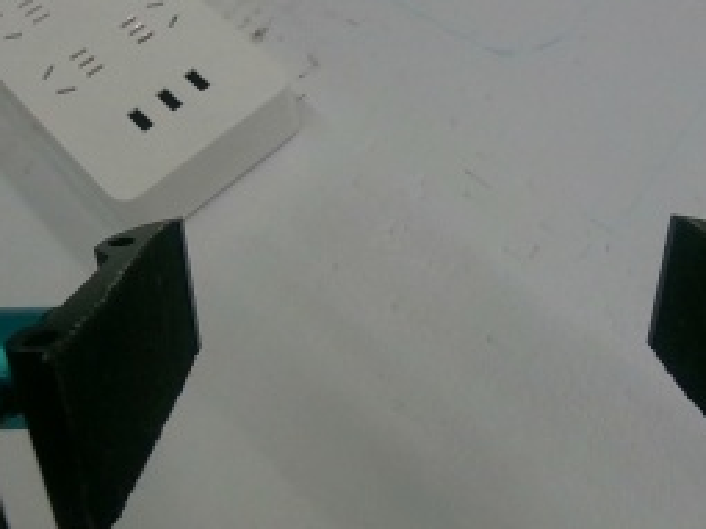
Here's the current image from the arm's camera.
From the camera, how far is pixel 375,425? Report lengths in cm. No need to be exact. 21 cm
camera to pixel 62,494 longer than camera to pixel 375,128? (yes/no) no
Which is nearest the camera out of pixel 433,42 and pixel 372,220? pixel 372,220
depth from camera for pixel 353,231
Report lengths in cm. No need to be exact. 25 cm
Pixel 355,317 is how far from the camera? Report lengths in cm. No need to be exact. 23 cm
